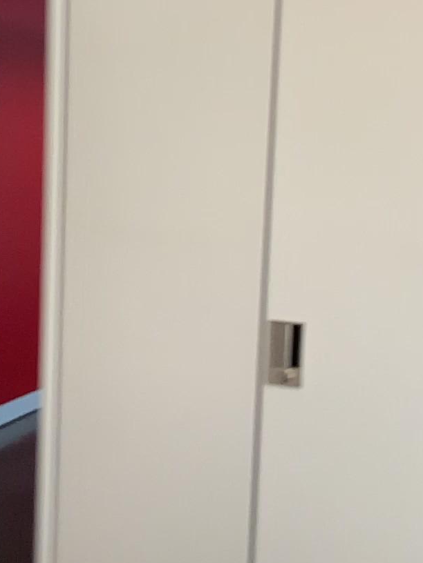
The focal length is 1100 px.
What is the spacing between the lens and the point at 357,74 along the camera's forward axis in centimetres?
207

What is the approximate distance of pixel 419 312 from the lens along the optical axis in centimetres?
207

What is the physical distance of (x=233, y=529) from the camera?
2259 mm

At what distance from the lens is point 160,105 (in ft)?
7.28

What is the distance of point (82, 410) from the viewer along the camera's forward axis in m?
2.35

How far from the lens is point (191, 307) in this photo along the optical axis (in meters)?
2.24

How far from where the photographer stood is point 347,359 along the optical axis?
7.01 feet

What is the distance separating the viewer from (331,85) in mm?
2086
